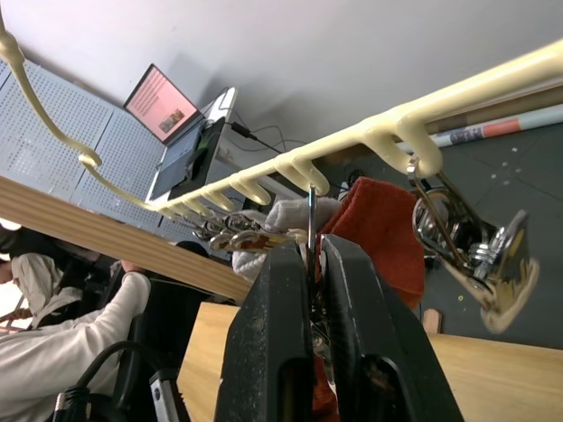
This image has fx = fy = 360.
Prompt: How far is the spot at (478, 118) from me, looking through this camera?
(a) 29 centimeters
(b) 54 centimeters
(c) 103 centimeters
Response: c

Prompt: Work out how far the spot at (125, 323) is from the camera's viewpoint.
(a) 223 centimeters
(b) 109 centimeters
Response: b

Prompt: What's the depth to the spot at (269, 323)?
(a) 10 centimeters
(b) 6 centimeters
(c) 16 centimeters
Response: b

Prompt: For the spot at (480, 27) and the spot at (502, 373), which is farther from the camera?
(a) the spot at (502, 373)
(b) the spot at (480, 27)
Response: b

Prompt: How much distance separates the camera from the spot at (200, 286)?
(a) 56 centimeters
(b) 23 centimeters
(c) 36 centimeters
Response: a

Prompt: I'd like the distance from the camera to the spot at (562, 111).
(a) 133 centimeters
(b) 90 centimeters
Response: b

